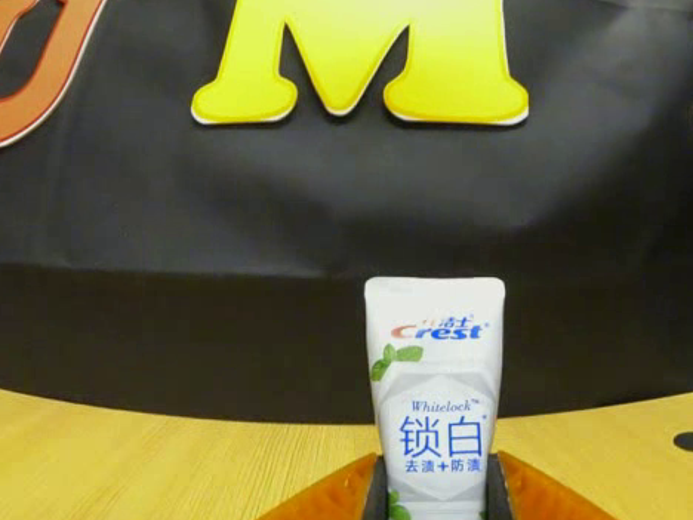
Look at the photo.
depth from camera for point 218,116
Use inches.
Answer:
16.9 in
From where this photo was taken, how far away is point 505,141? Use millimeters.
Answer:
406 mm
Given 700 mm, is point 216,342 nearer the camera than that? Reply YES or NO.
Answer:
YES
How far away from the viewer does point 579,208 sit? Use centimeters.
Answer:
40.1 cm
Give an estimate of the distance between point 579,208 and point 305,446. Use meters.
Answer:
0.351 m
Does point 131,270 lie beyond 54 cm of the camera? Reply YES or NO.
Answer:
NO
